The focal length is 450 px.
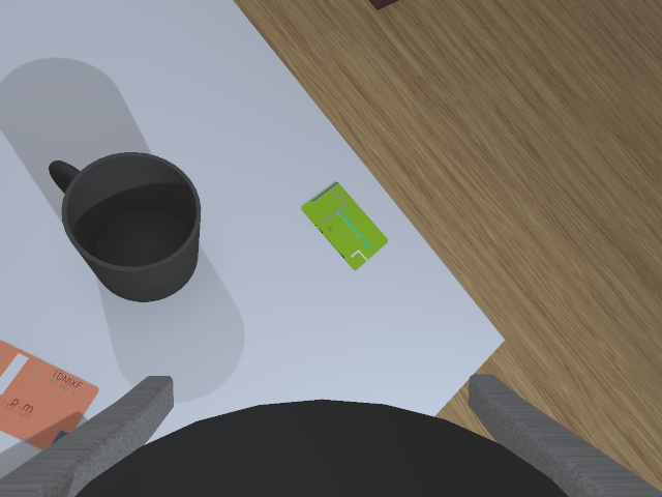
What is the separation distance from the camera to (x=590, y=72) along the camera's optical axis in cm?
175.4

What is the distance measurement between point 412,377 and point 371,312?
2.93 inches

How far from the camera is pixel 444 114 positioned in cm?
146.7

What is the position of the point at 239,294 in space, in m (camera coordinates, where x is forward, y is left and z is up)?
(0.417, 0.085, -0.043)

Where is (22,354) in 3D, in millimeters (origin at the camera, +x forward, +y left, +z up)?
(353, 243, -83)

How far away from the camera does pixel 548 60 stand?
1704 mm

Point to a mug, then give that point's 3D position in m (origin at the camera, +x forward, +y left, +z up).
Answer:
[132,223], at (0.405, 0.179, 0.023)

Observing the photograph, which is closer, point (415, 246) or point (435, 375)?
point (435, 375)

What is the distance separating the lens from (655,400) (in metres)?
1.361

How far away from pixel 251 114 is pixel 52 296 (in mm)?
258

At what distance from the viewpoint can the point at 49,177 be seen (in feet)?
1.312

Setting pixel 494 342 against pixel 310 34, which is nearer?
pixel 494 342

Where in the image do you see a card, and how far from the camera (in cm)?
(39, 398), 34.7 cm

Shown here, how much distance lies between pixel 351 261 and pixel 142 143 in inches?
9.26

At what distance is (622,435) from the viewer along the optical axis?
1289mm

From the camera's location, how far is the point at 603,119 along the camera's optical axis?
1691 millimetres

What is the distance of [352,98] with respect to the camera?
1377 mm

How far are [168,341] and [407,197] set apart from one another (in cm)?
103.3

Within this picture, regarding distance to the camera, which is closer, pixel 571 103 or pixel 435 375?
pixel 435 375
